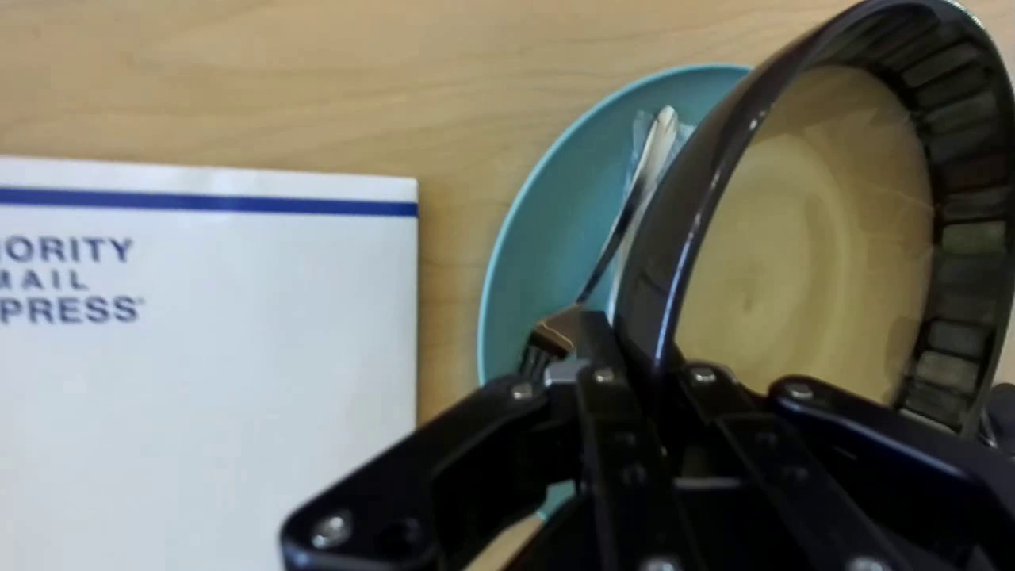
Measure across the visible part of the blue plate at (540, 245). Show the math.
Actual size: about 15.4 cm
Edges: (477, 334), (680, 67)
Apparent size = sqrt((680 - 477)^2 + (334 - 67)^2) = 335 px
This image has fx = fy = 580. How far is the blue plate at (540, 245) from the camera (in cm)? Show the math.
Distance from the camera = focal length * actual size / apparent size = 580 * 15.4 / 335 = 26.7 cm
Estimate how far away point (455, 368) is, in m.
0.266
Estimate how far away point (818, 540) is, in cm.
7.4
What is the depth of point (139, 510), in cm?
22.7
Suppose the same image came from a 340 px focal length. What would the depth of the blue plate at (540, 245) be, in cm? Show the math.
Distance from the camera = focal length * actual size / apparent size = 340 * 15.4 / 335 = 15.6 cm
